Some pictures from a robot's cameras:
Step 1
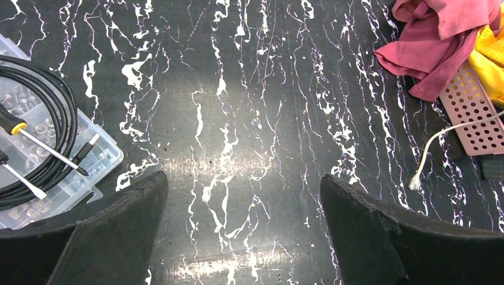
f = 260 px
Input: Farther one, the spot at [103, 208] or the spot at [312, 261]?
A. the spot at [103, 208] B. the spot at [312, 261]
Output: B.
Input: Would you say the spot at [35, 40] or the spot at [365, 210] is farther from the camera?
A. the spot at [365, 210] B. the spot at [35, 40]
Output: B.
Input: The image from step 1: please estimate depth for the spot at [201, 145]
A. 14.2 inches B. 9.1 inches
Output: A.
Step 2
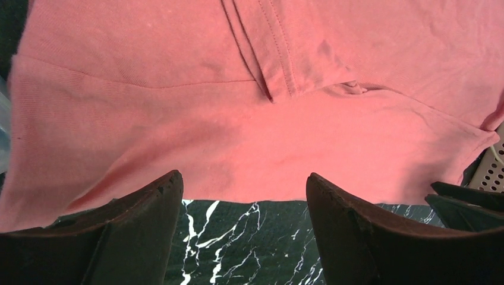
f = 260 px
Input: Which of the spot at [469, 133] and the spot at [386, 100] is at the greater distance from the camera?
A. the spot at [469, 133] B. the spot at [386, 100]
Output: A.
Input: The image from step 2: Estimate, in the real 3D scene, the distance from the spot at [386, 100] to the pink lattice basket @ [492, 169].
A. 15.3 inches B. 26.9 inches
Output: A.
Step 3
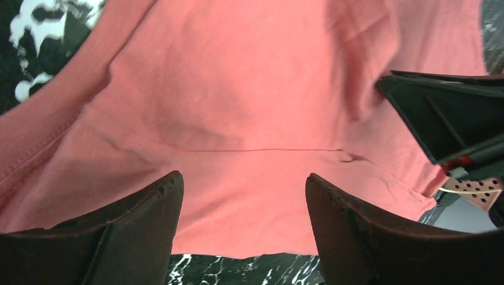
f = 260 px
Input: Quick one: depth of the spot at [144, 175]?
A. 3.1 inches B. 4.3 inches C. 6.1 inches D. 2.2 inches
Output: C.
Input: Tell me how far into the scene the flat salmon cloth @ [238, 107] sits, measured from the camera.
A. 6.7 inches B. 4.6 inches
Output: A.
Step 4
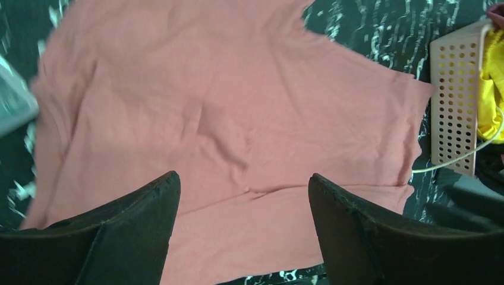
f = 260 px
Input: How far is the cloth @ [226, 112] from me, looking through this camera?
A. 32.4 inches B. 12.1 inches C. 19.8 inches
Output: B.
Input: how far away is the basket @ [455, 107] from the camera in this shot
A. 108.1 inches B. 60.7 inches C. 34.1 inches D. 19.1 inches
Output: D.
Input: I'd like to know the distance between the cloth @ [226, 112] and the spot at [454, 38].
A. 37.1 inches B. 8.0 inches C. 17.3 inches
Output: C.
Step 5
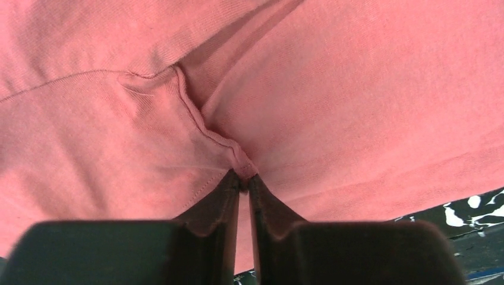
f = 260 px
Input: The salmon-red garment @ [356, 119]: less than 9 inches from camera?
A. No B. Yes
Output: B.
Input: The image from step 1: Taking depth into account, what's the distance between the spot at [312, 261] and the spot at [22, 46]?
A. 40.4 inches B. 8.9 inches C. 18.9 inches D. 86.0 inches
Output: C.
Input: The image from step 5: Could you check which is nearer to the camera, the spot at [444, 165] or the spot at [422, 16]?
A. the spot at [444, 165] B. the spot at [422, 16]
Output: B.
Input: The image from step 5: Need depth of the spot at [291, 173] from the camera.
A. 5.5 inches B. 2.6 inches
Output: A.
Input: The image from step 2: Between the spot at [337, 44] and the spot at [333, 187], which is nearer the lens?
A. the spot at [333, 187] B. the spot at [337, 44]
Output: A.
